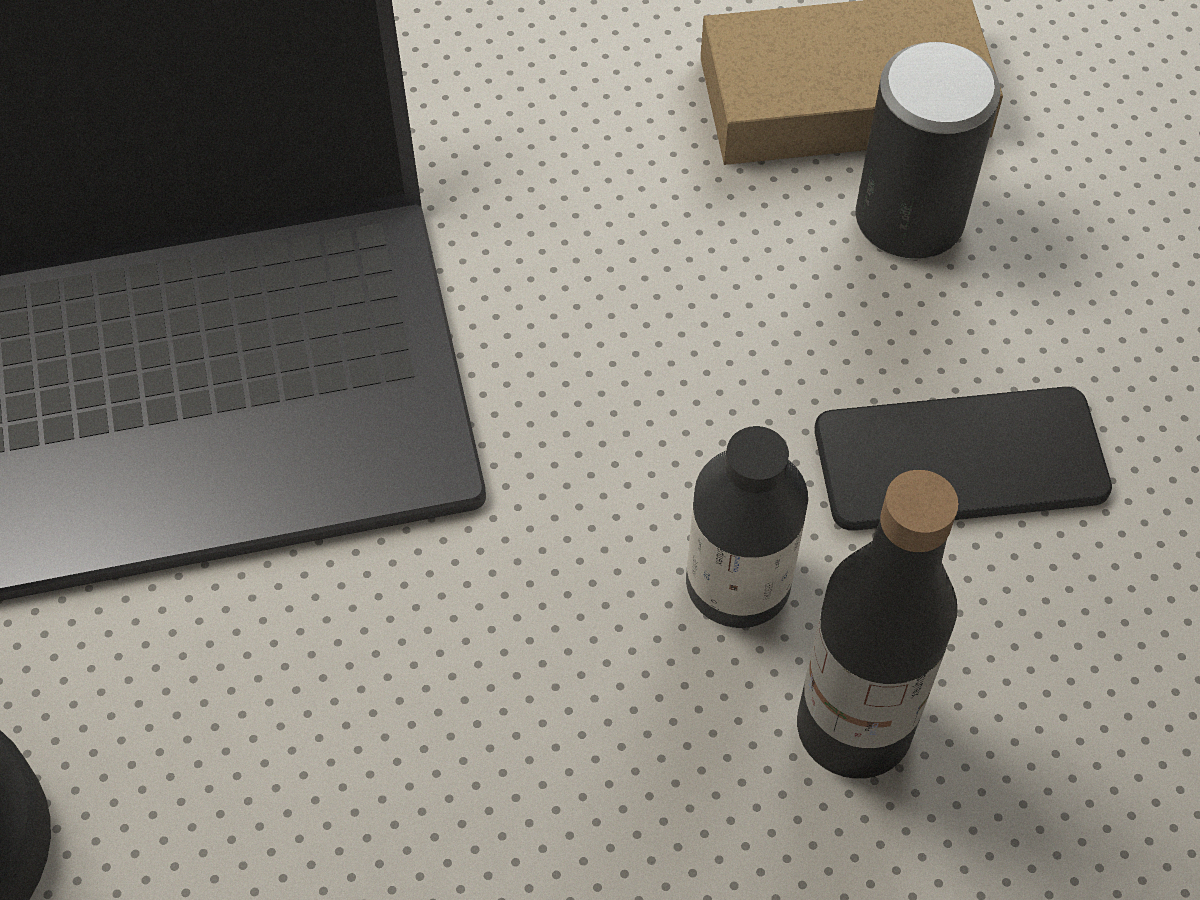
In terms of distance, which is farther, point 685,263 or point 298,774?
point 685,263

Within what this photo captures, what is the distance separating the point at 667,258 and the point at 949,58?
20.1cm

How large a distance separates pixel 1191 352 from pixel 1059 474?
4.91 inches

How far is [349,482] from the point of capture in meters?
1.066

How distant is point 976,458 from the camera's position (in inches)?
42.57

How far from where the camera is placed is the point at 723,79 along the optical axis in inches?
46.55

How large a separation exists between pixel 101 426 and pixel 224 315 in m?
0.097

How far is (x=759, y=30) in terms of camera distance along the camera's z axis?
1.203m

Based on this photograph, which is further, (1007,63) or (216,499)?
(1007,63)

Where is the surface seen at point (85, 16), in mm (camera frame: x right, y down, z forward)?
(-275, -232, 1047)

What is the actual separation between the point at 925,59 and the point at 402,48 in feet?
1.146

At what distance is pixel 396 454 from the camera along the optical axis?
1.075 m

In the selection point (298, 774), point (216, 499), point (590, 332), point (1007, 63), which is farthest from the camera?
point (1007, 63)

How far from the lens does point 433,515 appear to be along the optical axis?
1.064 metres

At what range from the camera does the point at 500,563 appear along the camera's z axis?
1054mm

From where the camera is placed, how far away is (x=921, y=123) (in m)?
1.061

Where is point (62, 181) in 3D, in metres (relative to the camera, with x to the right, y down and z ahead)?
(-0.304, -0.152, 1.105)
